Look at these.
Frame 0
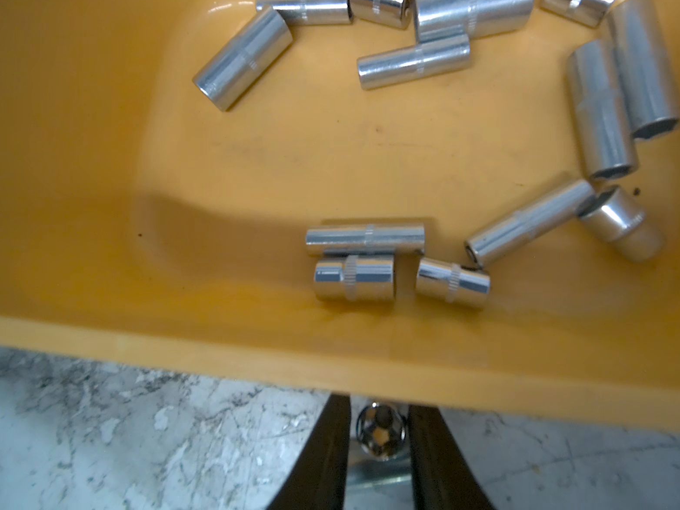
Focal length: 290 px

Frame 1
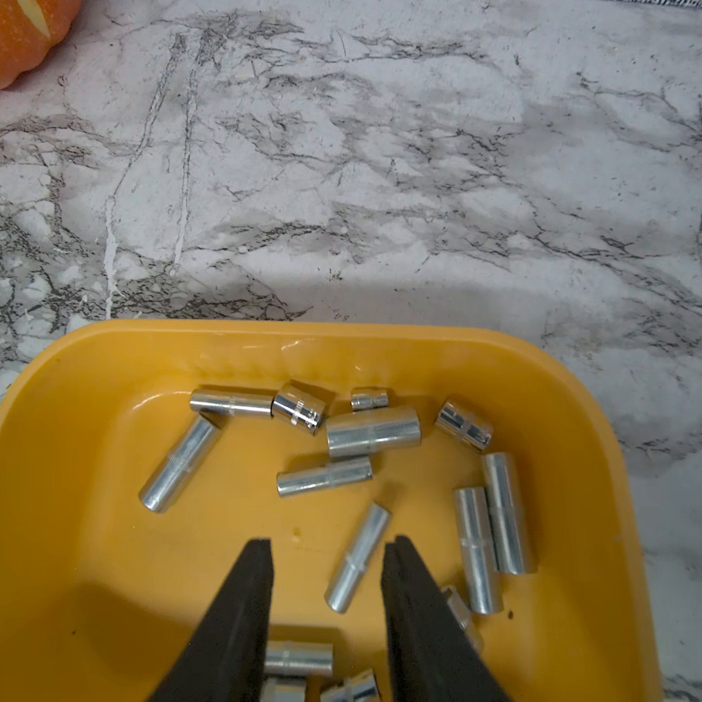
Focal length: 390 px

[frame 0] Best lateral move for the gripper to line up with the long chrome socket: right.
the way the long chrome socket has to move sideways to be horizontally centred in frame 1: right.
